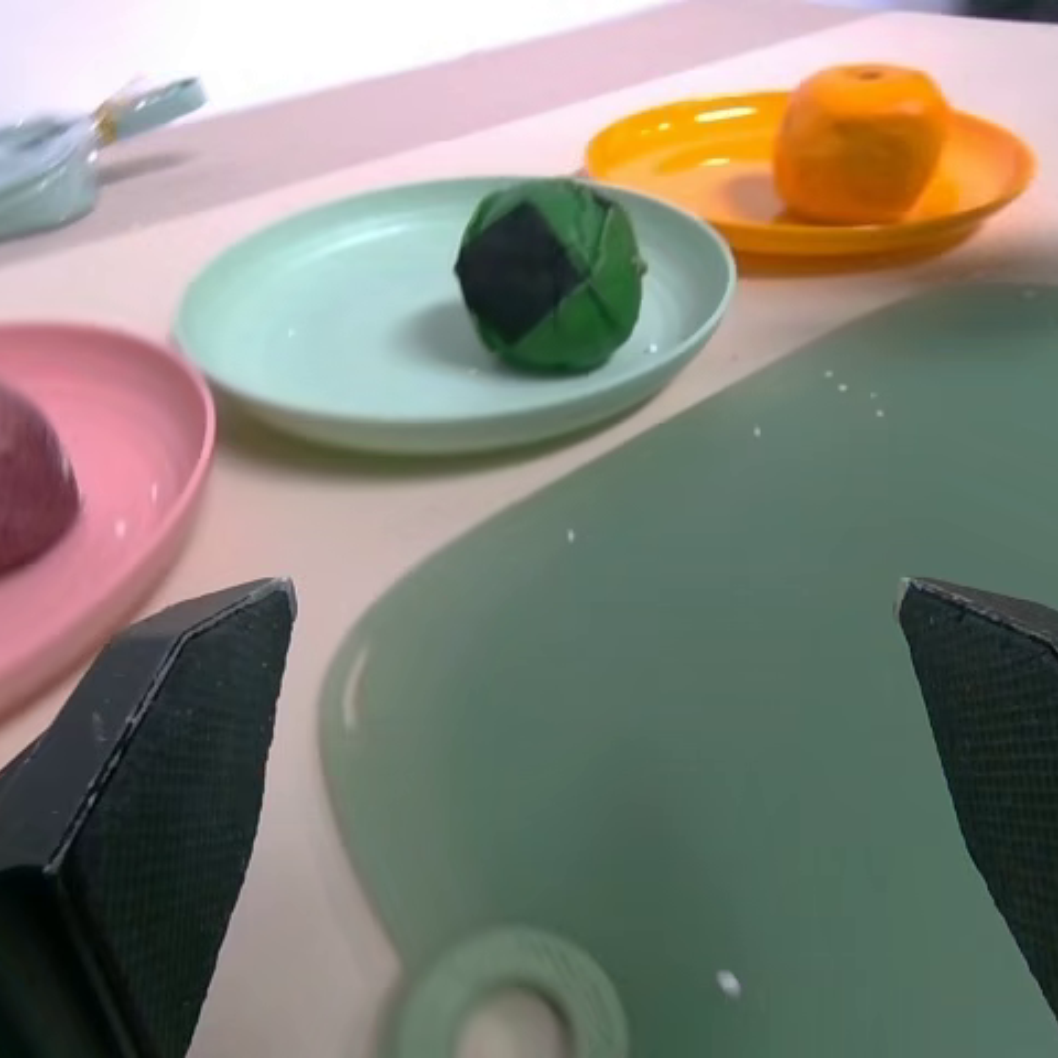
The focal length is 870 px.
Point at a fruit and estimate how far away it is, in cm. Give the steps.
Pixel: (862, 133)
Endpoints: (778, 135), (940, 153)
Size in pixels = sqrt((940 - 778)^2 + (153 - 135)^2) = 163 px
True size ≈ 6.3 cm
Depth = focal length * true size / size in pixels = 870 * 6.3 / 163 = 33.6 cm
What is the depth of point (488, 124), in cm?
52.9
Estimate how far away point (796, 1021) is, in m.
0.128
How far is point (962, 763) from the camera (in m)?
0.090
